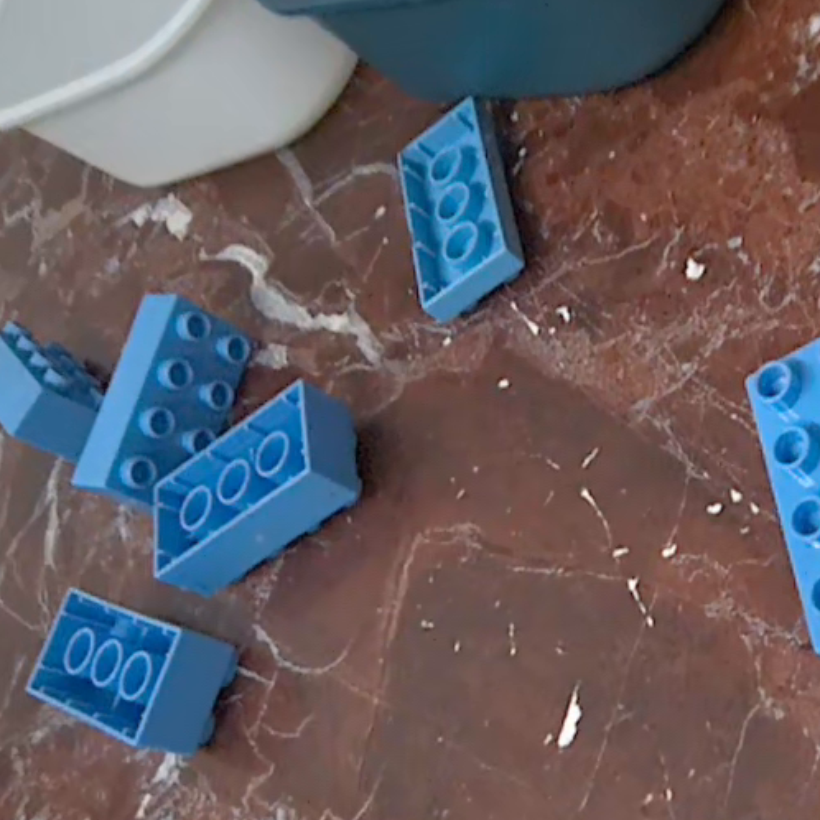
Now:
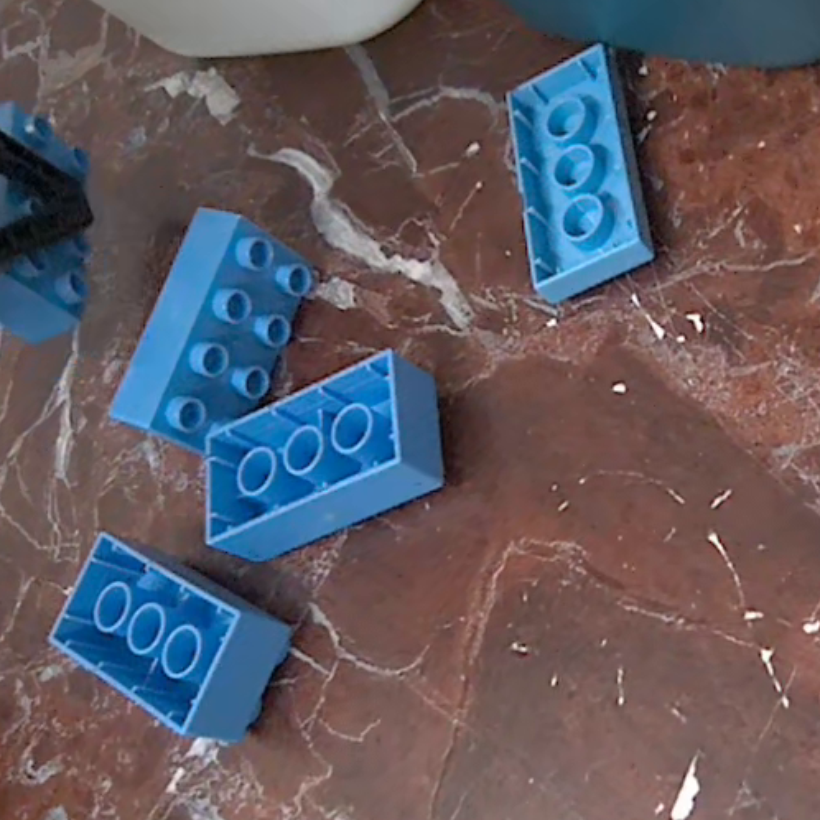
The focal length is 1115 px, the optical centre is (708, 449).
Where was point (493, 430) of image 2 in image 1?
[401, 442]
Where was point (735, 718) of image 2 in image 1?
[608, 645]
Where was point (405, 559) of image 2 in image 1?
[332, 569]
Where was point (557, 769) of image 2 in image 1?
[460, 724]
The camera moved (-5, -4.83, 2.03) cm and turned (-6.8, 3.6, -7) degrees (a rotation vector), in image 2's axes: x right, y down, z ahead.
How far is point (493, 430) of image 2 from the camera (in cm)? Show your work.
In image 1: (401, 442)
Lens distortion: small
With the camera's turn undone = (401, 442) rotated by (6.8, -3.6, 7) degrees = (332, 265)
Disparity in y = 265 − 430 = -165 px
Pixels from centre = 265 − 449 = -184 px
Depth = (focal length × move down − pixels from centre × move ahead) / disparity = (1115 × (-4.83) − (-184) × 2.03) / (-165) = (-5385.45 − (-373.52)) / (-165) = -5011.93 / (-165) = 30.4 cm
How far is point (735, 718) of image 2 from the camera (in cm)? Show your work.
In image 1: (608, 645)
Lens distortion: small, but non-square pixels can throw off triangulation
Depth ≈ 24.8 cm
